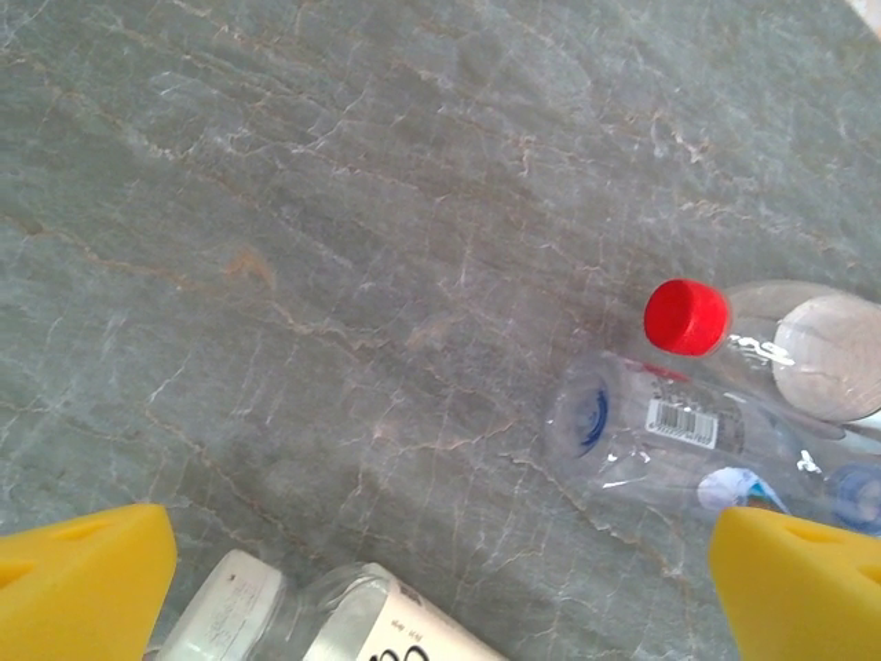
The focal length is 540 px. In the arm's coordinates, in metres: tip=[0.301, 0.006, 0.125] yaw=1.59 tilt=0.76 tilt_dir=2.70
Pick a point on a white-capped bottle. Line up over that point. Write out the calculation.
White-capped bottle: pixel (324, 621)
Where the gripper would land: (321, 489)
Error right in the picture ≈ -0.005 m
Error up in the picture ≈ -0.035 m
Picture right, in the arm's axes = (cos(yaw), sin(yaw)) = (cos(1.59), sin(1.59)) = (-0.019, 1.000)
Picture up, in the arm's axes = (-sin(yaw), cos(yaw)) = (-1.000, -0.019)
Move = error right × picture right + error up × picture up = -0.005 × (-0.019, 1.000) + (-0.035) × (-1.000, -0.019) = (0.035, -0.004) m
New position = tip + move = (0.301, 0.006) + (0.035, -0.004) = (0.336, 0.002) m
Length of the move = √(0.035² + (-0.004)²) = 0.035 m
Already lined up (within 0.02 m)? 0.035 ≥ 0.02, so no
